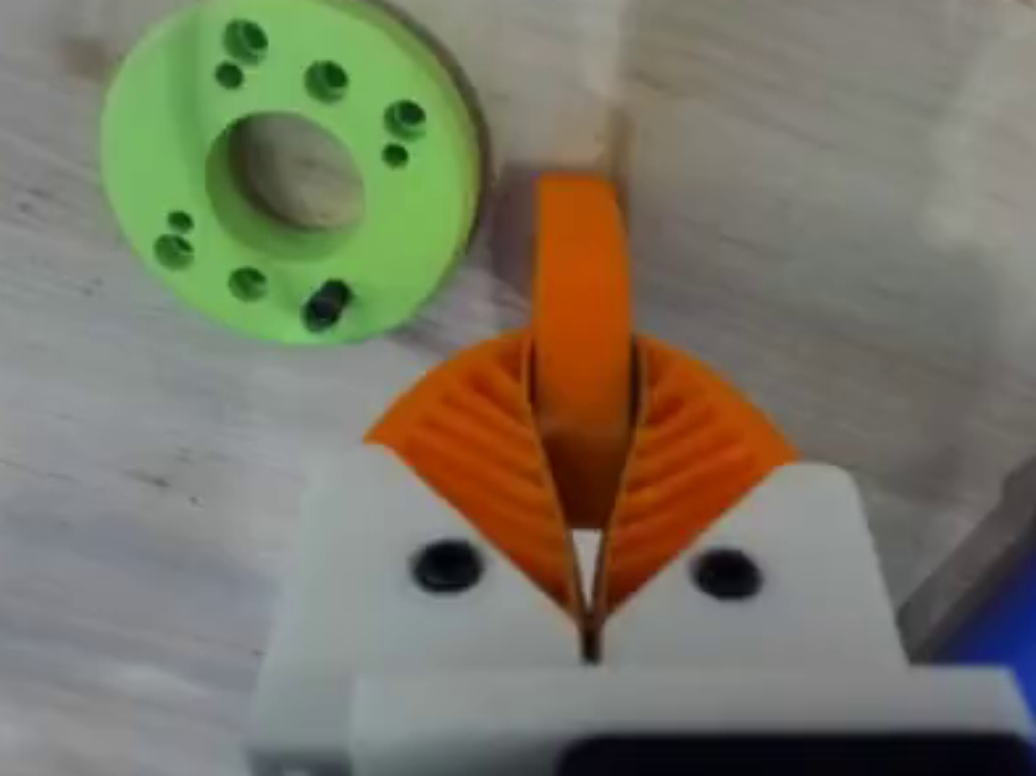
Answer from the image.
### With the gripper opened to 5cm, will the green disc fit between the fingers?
No.

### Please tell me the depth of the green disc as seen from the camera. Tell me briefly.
The distance between the lens and the green disc is 20.9cm.

